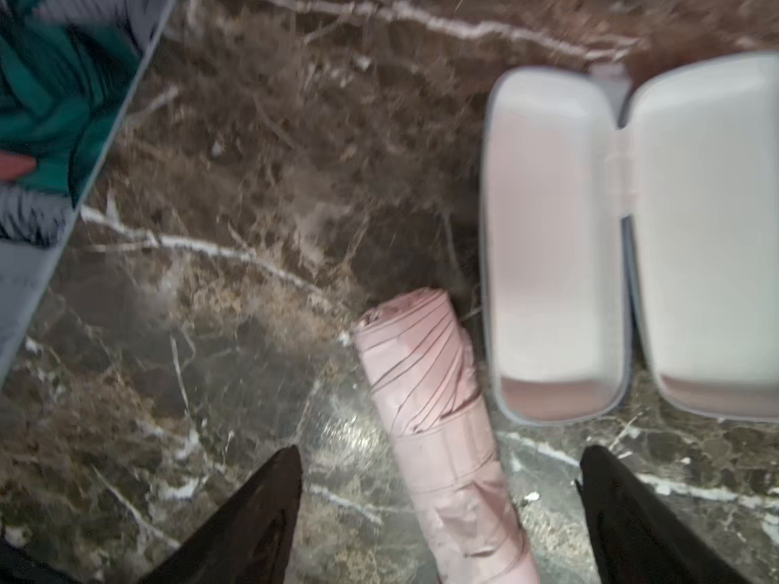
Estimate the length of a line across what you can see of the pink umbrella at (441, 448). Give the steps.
Actual span ~ 5.1 cm
Edge pixels: (396, 463), (492, 432)
Apparent span = sqrt((492 - 396)**2 + (463 - 432)**2) = 101 px
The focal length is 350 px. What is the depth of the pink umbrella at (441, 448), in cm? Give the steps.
Distance from the camera = focal length * actual span / apparent span = 350 * 5.1 / 101 = 17.7 cm
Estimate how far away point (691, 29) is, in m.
0.219
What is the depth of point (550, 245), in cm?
21.3
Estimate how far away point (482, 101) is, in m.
0.218
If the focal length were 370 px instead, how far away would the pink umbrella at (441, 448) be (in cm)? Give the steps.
Distance from the camera = focal length * actual span / apparent span = 370 * 5.1 / 101 = 18.7 cm
